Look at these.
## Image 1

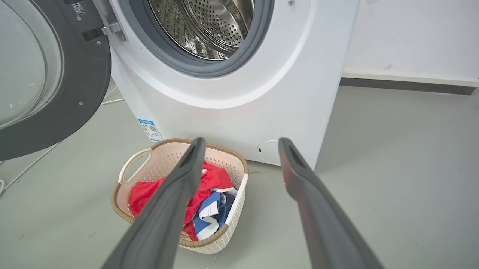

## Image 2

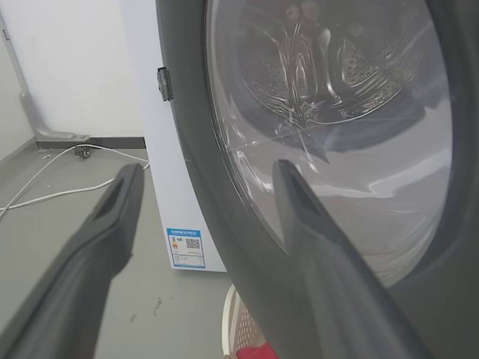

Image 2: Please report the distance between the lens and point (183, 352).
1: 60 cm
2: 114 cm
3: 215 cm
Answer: 1: 60 cm
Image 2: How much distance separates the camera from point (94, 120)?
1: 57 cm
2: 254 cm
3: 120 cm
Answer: 3: 120 cm
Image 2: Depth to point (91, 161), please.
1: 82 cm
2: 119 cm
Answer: 2: 119 cm
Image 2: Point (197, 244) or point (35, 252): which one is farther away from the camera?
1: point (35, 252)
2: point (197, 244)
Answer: 1: point (35, 252)
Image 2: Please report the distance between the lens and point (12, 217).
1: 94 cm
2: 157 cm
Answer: 1: 94 cm
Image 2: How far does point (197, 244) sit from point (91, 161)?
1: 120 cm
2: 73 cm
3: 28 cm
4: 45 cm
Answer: 2: 73 cm
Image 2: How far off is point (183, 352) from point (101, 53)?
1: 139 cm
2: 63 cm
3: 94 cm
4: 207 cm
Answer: 3: 94 cm
